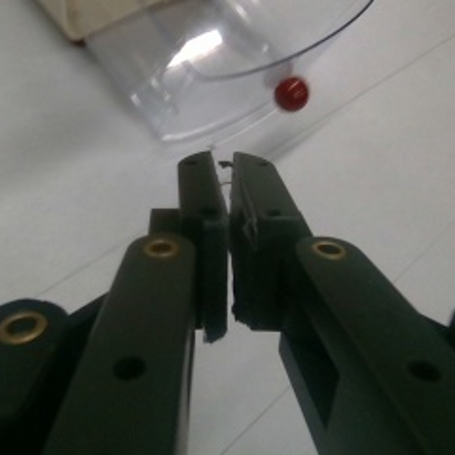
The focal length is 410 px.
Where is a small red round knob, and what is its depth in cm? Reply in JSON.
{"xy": [292, 90], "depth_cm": 19.3}
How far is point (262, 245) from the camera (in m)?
0.087
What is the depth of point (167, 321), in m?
0.064
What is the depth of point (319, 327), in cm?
7.0
